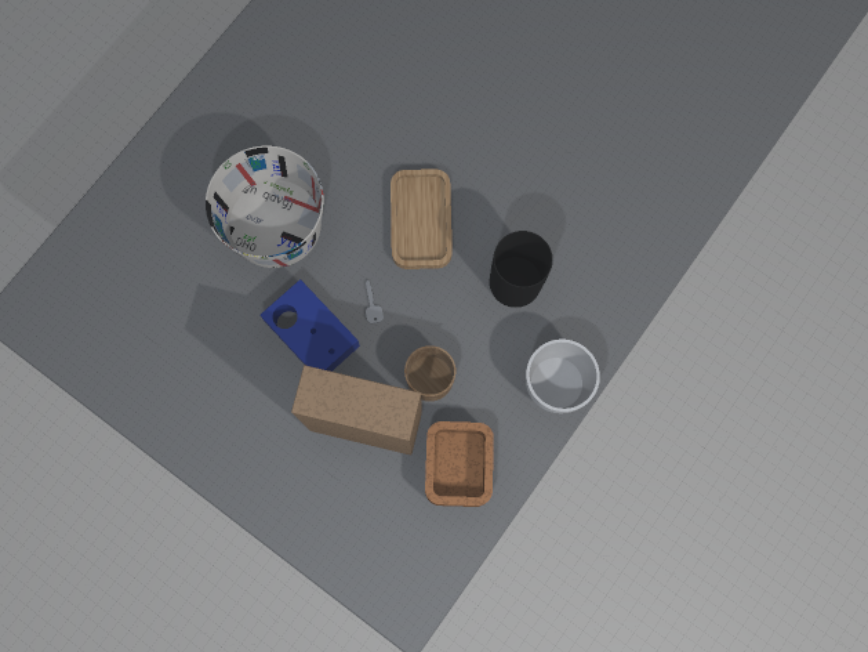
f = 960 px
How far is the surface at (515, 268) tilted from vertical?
90 deg.

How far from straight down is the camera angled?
13 deg.

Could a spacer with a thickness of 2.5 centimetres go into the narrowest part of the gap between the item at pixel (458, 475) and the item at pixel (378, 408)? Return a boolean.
False

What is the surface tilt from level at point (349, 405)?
0 deg.

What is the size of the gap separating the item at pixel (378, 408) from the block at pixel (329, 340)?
0.9 centimetres.

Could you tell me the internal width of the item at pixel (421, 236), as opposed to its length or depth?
5.6 centimetres.

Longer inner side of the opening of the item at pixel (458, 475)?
6.9 centimetres.

